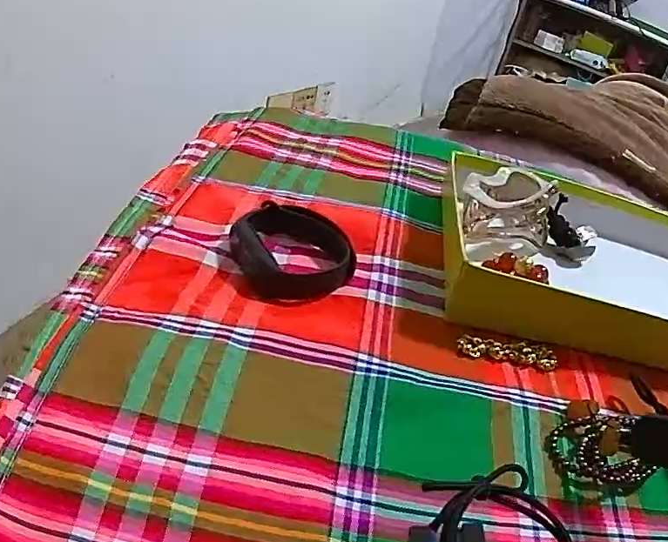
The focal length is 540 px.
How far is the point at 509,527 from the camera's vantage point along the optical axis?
0.520 ft

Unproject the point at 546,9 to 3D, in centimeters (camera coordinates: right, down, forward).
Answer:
(87.7, -126.5, 213.0)

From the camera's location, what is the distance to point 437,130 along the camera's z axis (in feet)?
1.931

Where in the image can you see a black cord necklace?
(538,509)

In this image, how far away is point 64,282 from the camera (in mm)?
886

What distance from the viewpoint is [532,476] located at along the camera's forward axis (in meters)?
0.178

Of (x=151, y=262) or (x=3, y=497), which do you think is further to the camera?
(x=151, y=262)

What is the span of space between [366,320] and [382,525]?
10.1 cm

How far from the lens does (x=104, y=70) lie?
30.51 inches

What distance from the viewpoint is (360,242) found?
29.3 centimetres

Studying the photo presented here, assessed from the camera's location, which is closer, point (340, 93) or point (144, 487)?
point (144, 487)

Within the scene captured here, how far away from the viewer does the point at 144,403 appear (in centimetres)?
18.4

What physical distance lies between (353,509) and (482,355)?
10.3cm

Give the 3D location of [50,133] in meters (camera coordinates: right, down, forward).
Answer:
(-0.446, -0.237, 0.742)

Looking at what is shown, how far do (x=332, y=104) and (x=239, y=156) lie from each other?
1087mm

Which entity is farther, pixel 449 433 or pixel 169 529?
pixel 449 433

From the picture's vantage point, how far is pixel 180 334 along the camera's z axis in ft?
0.705

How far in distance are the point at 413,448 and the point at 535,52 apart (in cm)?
244.4
